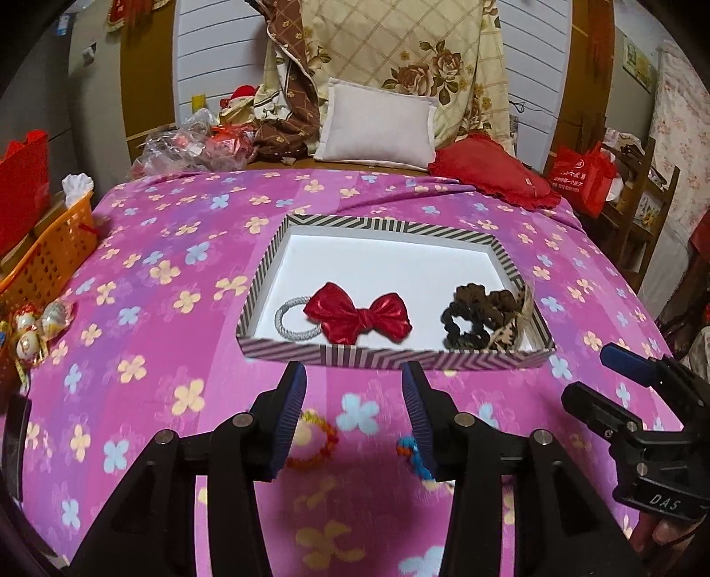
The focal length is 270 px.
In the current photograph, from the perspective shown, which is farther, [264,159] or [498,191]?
[264,159]

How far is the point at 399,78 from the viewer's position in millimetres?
771

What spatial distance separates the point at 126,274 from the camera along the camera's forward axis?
12.36 inches

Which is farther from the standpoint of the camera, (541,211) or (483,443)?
(541,211)

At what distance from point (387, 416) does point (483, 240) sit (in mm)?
319

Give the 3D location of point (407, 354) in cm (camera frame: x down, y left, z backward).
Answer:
(4.9, -4.5, -22.9)

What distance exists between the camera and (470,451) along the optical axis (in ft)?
0.200

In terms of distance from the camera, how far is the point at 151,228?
16.43 inches

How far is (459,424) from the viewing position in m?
0.072

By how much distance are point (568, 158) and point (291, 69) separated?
1248mm

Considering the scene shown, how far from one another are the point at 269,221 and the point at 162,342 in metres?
0.247

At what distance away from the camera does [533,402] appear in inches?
8.98

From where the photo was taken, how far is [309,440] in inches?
7.84

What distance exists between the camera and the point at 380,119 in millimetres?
784

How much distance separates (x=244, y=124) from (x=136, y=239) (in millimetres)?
643

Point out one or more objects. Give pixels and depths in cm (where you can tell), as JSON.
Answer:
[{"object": "red bow hair tie", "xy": [360, 318]}, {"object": "black scrunchie", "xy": [466, 326]}, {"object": "striped shallow box", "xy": [391, 357], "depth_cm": 23.4}, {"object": "white pillow", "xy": [377, 124], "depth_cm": 78.2}, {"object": "orange bead bracelet", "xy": [313, 444]}]

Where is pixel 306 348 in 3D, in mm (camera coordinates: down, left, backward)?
(43, 41, -228)
